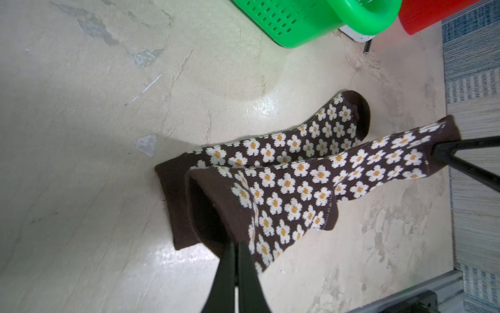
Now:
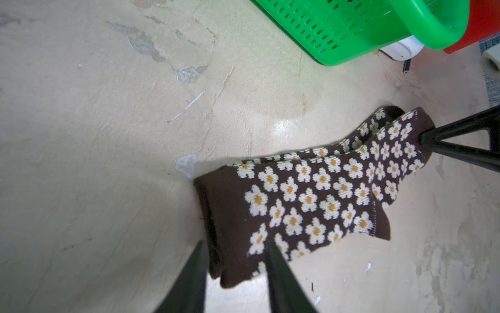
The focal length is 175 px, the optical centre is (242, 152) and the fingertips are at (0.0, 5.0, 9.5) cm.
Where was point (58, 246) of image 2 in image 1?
[26, 220]
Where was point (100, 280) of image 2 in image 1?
[69, 246]
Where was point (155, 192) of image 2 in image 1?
[117, 170]
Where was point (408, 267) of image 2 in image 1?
[355, 227]
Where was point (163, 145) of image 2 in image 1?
[121, 127]
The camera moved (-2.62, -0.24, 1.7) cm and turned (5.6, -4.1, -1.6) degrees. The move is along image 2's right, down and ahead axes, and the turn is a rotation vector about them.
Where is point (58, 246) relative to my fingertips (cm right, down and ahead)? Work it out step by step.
In image 1: (26, 220)
Lens distortion: small
With the camera's turn undone = (26, 220) rotated by (-5.6, 4.1, 1.6) degrees = (46, 228)
Shift in y = 228 - 246 = -18 px
Pixels from centre = 228 - 152 = 76 px
Depth = (focal length × move down - pixels from centre × move ahead) / shift = (175 × (-0.24) - 76 × 1.7) / (-18) = (-42 - 129.2) / (-18) = -171.2 / (-18) = 9.5 cm
Right of the camera ≈ -10.0 cm
Down from the camera ≈ 4.8 cm
From the fingertips = (right, down, depth) - fingertips = (-10.0, 4.8, 9.5) - (0.0, 5.0, 9.5) = (-10.0, -0.2, 0.0) cm
Between the fingers? no
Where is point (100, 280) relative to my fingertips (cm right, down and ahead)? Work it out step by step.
In image 1: (69, 246)
Lens distortion: small, but non-square pixels can throw off triangulation
Depth ≈ 10.5 cm
Right of the camera ≈ -8.5 cm
Down from the camera ≈ 7.2 cm
From the fingertips = (right, down, depth) - fingertips = (-8.5, 7.2, 10.5) - (0.0, 5.0, 9.5) = (-8.5, 2.2, 1.0) cm
Between the fingers? no
